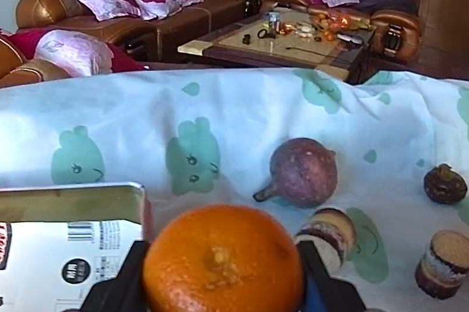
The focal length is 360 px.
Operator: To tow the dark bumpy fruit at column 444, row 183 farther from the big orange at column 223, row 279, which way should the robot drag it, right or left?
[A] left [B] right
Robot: B
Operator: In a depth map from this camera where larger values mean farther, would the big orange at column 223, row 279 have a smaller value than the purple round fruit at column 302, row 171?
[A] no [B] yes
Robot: B
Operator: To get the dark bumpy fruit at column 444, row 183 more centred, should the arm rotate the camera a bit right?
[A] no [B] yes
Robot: B
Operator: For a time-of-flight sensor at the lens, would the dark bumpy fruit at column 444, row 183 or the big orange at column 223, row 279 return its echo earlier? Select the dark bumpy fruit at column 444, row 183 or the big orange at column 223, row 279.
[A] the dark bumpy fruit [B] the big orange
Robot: B
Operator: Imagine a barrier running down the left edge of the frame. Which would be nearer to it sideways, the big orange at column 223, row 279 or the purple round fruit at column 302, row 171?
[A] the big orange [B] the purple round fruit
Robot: A
